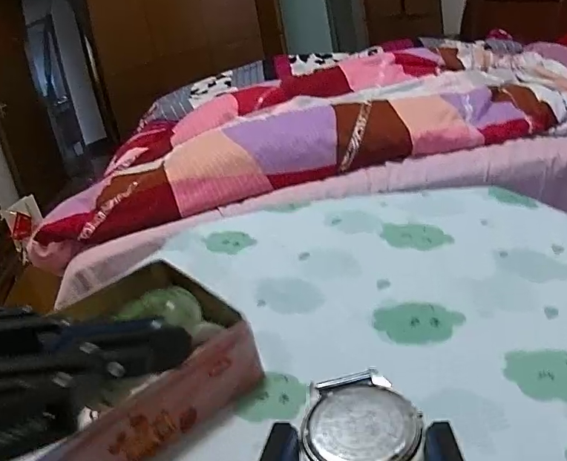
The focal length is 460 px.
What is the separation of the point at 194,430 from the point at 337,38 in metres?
3.97

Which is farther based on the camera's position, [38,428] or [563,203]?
[563,203]

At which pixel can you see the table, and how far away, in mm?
(518, 289), 303 mm

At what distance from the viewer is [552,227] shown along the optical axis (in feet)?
1.20

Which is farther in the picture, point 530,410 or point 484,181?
point 484,181

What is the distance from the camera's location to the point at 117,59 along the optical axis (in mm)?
3055

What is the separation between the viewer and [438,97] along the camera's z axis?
3.767ft

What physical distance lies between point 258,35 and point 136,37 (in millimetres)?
889

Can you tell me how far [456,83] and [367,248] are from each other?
104.0cm

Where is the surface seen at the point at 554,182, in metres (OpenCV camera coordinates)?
(0.670, -0.147, 1.000)

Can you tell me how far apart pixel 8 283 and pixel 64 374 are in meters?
2.41

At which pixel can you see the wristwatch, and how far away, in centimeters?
(362, 429), 11.2 centimeters

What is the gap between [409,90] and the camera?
120.2 centimetres

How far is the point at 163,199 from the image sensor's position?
0.98 metres

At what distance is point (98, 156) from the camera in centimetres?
436.0

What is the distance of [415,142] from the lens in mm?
1038

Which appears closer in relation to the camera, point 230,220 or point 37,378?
point 37,378

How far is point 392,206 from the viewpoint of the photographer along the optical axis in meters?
0.46

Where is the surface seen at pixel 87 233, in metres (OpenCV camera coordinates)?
(-0.446, -0.010, 0.972)
